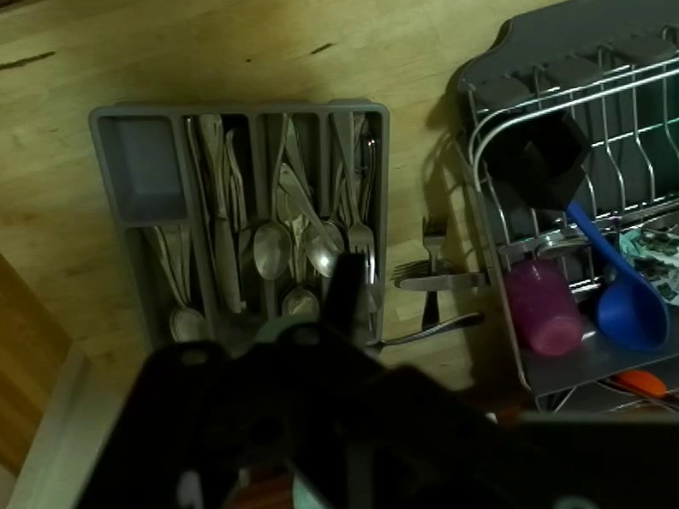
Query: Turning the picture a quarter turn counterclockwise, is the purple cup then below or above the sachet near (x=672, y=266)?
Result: below
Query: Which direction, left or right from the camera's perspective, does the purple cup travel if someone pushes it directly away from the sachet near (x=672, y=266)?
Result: left
